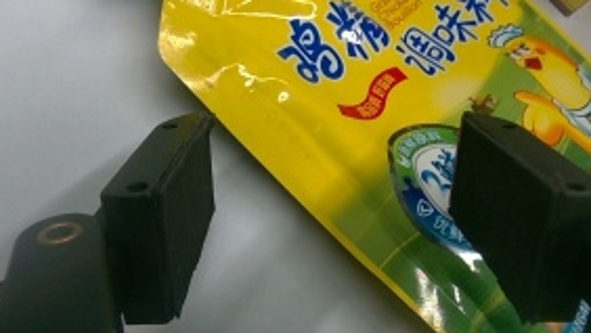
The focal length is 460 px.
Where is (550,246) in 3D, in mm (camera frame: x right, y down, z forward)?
(39, 12, 68)

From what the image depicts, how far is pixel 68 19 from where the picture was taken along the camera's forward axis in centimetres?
11.9

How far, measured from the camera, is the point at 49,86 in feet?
0.359

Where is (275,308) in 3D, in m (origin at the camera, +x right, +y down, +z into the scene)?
(-0.005, 0.033, 0.107)

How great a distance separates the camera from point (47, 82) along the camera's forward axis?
110 millimetres

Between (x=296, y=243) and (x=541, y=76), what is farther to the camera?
(x=541, y=76)

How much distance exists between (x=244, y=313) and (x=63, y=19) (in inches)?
3.45

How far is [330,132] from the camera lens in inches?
4.51

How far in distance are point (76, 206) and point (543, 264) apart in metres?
0.092

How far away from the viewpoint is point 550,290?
0.068 metres

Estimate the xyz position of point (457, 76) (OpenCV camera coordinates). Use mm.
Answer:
(53, -30, 148)

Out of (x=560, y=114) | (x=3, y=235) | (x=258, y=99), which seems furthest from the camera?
(x=560, y=114)

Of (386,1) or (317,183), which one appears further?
(386,1)

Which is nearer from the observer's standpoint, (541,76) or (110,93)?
(110,93)

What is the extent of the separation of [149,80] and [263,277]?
0.059m

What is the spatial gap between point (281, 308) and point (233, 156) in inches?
1.60

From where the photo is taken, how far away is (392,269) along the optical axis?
0.104m

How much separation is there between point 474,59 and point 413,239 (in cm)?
8.0

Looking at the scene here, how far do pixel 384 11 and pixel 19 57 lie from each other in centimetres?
11.2

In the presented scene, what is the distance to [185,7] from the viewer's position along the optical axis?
11.8 cm

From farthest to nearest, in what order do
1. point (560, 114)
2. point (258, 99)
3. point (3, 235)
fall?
point (560, 114) > point (258, 99) > point (3, 235)

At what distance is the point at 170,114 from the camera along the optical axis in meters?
0.118

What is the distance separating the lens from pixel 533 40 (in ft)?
0.551
